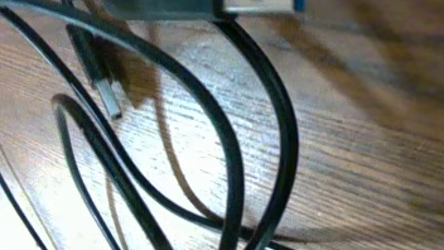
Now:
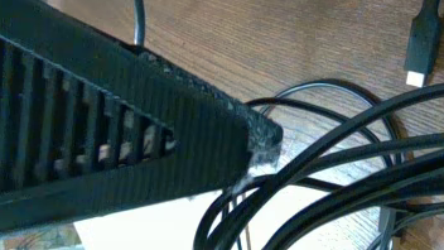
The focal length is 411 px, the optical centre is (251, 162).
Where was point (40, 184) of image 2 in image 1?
moved
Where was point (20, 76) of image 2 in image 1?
moved
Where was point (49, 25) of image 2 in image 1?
moved
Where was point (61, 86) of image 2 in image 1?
moved
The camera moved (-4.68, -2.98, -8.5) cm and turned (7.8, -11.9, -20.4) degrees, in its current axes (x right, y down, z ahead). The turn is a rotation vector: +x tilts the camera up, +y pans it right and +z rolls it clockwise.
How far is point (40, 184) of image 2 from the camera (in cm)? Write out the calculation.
Same point in image 1: it moved, so can't triangulate
Depth ≈ 8.7 cm
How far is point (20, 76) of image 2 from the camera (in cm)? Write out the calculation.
Same point in image 1: it moved, so can't triangulate
Depth ≈ 8.6 cm
